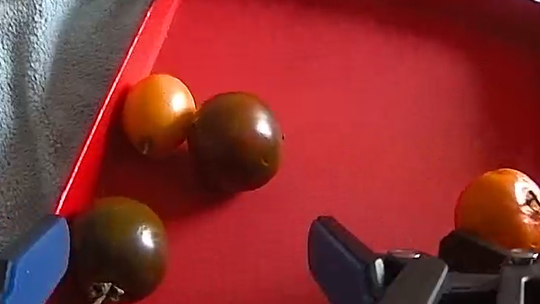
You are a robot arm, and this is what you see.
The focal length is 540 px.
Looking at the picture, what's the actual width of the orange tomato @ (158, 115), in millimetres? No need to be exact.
29 millimetres
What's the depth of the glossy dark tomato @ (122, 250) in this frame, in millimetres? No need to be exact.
169 millimetres
